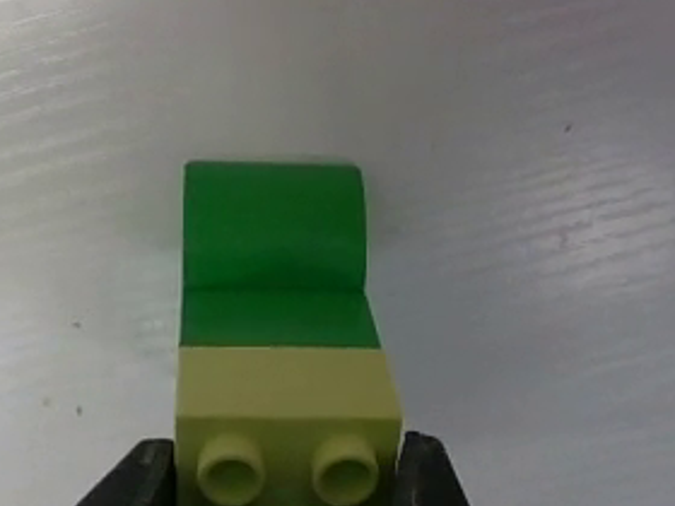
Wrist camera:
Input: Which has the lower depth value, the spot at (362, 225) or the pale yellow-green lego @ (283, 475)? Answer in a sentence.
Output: The spot at (362, 225) and the pale yellow-green lego @ (283, 475) differ in depth, and the closer of them is the pale yellow-green lego @ (283, 475).
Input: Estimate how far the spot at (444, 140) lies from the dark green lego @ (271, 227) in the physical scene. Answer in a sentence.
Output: The actual distance between the dark green lego @ (271, 227) and the spot at (444, 140) is close to 3.6 cm.
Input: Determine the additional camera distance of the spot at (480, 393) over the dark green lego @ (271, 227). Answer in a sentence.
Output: Subtracting the depth of the dark green lego @ (271, 227) from that of the spot at (480, 393) gives 3.6 cm.
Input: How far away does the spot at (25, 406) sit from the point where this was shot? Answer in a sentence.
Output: From the lens, the spot at (25, 406) is about 18.6 cm away.
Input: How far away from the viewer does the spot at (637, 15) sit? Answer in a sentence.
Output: The range from the camera to the spot at (637, 15) is 17.0 cm.
